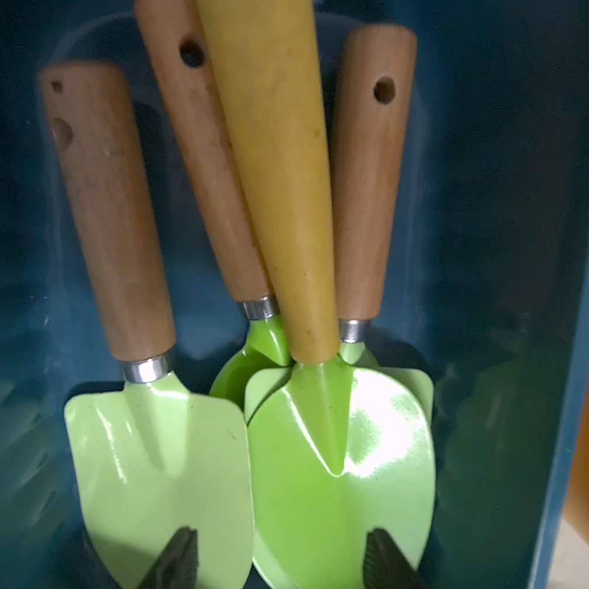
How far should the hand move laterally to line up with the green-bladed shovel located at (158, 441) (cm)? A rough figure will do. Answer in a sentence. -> Laterally, the green-bladed shovel located at (158, 441) lies away from the gripper tips by 5 centimeters left.
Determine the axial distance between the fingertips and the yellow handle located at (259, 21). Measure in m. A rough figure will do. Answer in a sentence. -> To be level with the yellow handle located at (259, 21), the gripper must still advance 0.03 meters.
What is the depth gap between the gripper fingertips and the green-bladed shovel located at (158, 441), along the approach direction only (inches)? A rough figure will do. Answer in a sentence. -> The gripper's remaining advance to be level with the green-bladed shovel located at (158, 441) is 2 inches.
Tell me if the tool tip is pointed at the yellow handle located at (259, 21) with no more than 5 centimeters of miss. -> Nope
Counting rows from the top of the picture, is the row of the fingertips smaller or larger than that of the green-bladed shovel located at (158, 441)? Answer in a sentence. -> The row number is larger for the fingertips.
